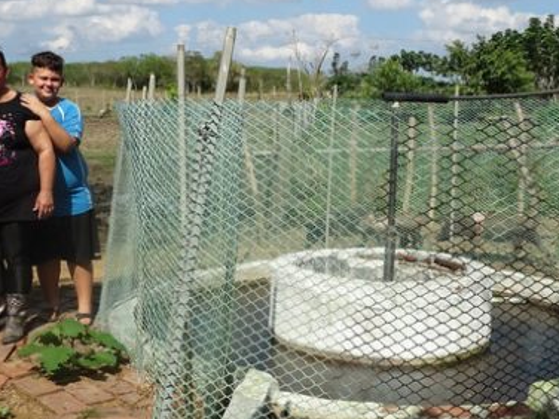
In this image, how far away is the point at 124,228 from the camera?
5450 millimetres

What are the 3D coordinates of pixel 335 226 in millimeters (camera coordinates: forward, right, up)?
(5758, 400, -123)

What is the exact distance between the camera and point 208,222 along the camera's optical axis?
3290 mm

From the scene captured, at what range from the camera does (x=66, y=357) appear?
443cm

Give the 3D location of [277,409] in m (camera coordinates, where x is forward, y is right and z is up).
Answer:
(4.37, -0.01, -1.09)

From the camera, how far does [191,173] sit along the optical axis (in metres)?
3.85

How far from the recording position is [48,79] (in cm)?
497

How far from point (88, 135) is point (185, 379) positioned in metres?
22.4

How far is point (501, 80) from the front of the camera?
85.9ft

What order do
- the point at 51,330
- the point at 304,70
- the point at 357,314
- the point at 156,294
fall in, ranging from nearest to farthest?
the point at 156,294, the point at 51,330, the point at 357,314, the point at 304,70

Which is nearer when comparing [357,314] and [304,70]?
[357,314]

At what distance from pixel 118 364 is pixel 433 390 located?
222 centimetres

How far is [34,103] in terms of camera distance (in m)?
4.81

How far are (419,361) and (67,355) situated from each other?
2217 mm

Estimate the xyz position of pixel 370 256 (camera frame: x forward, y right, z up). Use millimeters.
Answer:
(6801, 775, -397)

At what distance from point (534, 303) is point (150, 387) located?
2957 mm

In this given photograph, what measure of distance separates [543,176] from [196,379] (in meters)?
4.08

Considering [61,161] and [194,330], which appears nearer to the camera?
[194,330]

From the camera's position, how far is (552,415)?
13.8 feet

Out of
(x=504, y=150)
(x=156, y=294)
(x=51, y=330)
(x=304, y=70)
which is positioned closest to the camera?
(x=504, y=150)

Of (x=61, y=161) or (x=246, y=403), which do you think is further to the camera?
(x=61, y=161)

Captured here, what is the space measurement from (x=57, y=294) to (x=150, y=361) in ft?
4.44

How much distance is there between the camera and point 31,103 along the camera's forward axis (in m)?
4.80
